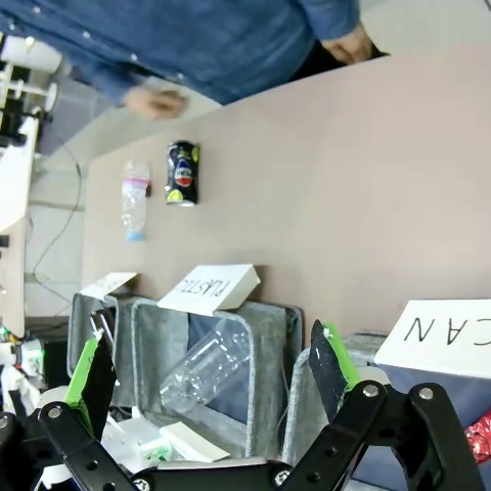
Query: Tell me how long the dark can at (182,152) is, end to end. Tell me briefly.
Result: close to 116 mm
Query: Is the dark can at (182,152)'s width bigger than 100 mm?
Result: No
